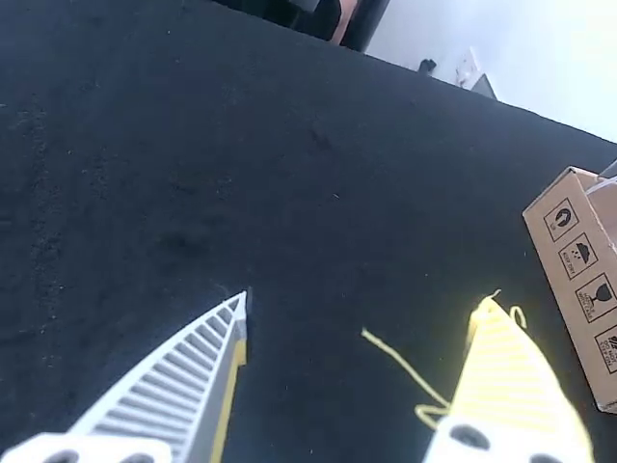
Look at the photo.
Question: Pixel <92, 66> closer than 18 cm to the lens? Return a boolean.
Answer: false

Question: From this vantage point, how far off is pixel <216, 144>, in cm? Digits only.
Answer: 29.0

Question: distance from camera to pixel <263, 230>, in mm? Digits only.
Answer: 257

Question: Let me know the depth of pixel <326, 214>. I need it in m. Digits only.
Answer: 0.281

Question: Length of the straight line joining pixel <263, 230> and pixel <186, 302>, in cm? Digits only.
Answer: 6.5

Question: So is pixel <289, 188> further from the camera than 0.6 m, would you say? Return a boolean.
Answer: false

